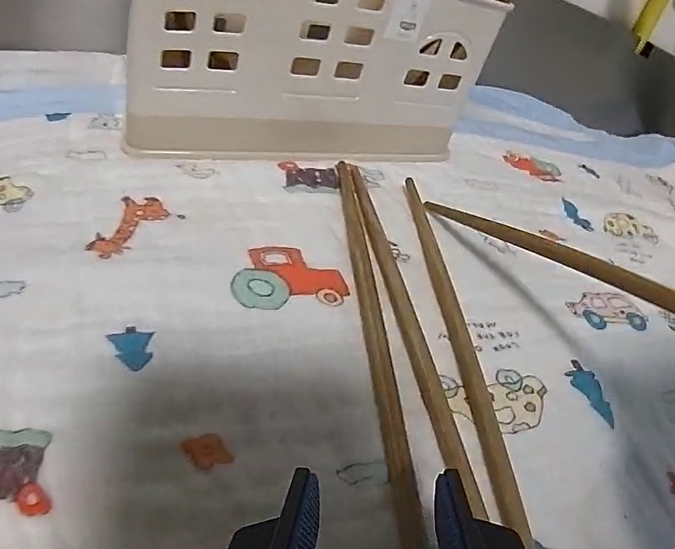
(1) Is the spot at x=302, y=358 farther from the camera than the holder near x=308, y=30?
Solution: No
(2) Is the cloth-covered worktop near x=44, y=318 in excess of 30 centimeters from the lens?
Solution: No
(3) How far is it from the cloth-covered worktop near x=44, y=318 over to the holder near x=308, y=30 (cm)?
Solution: 16.6 centimeters
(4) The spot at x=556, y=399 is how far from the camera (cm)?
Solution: 18.1 centimeters
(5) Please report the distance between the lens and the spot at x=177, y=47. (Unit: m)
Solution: 0.210 meters
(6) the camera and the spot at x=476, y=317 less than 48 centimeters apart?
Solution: Yes
